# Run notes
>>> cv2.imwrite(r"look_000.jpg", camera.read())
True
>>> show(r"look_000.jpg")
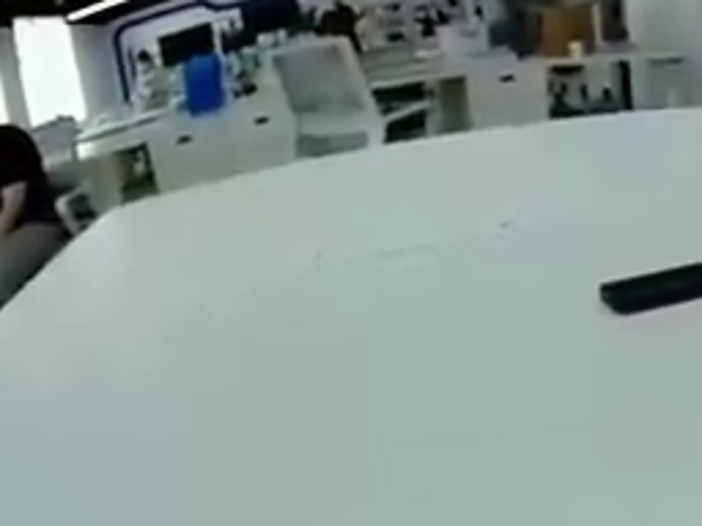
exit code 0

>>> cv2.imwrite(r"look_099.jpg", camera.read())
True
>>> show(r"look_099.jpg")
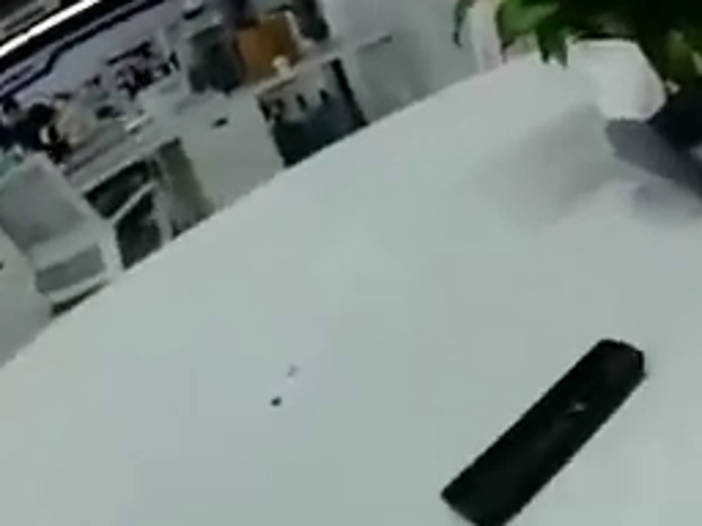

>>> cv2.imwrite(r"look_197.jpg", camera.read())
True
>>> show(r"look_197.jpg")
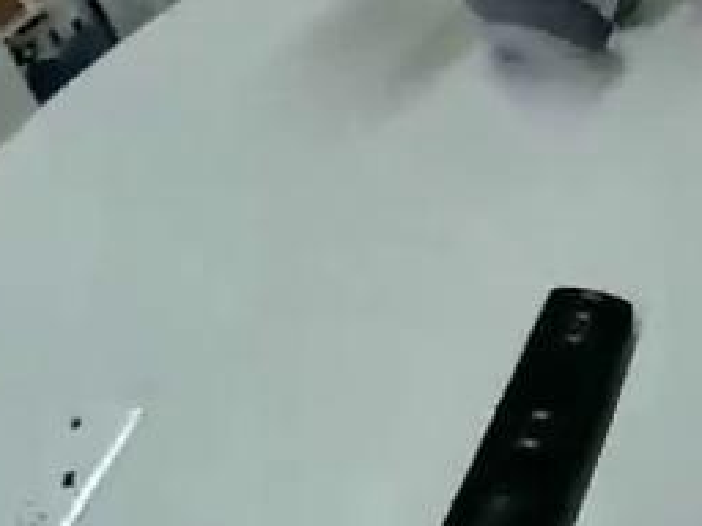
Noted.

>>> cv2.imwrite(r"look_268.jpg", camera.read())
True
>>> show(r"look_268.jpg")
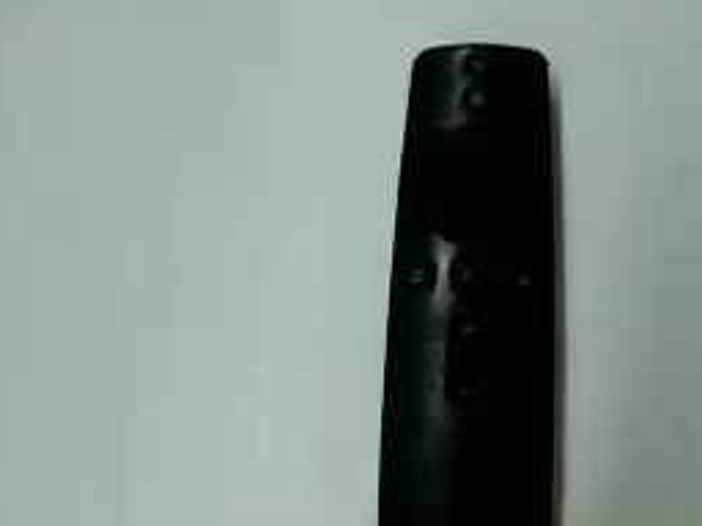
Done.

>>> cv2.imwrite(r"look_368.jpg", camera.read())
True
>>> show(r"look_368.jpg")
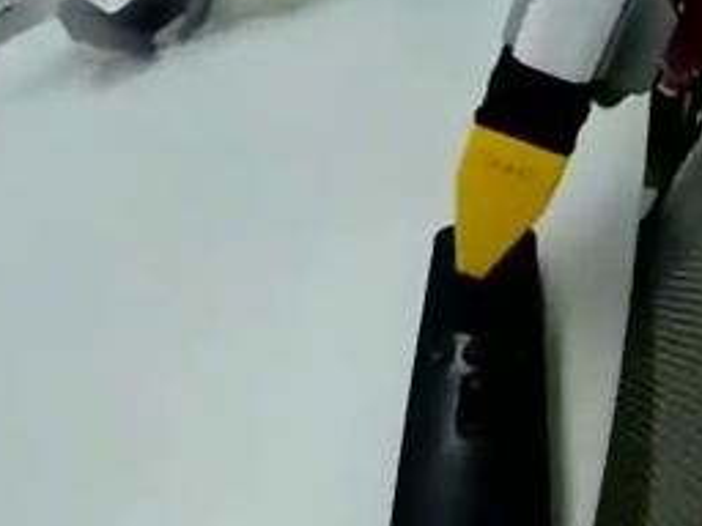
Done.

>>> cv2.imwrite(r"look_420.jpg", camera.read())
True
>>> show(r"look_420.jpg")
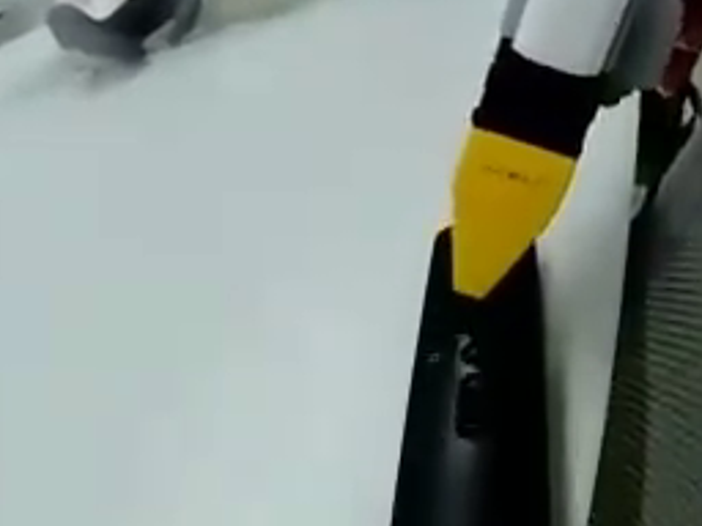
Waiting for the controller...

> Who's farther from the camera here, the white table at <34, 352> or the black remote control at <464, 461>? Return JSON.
{"value": "white table"}
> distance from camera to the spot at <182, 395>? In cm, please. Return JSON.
{"value_cm": 18.6}
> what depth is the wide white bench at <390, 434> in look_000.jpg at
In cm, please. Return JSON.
{"value_cm": 34.0}
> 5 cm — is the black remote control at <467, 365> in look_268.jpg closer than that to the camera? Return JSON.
{"value": false}
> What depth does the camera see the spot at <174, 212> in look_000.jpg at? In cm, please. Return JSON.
{"value_cm": 98.4}
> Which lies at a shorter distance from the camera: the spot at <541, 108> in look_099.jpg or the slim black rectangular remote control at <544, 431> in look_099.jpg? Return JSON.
{"value": "slim black rectangular remote control at <544, 431> in look_099.jpg"}
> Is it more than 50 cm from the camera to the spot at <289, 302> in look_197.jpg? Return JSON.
{"value": false}
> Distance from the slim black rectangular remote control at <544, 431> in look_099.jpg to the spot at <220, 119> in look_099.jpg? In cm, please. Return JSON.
{"value_cm": 242.5}
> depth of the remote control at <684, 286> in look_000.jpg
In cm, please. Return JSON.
{"value_cm": 40.1}
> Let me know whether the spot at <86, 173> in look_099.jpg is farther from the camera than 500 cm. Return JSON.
{"value": false}
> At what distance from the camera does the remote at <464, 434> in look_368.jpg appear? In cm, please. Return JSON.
{"value_cm": 13.4}
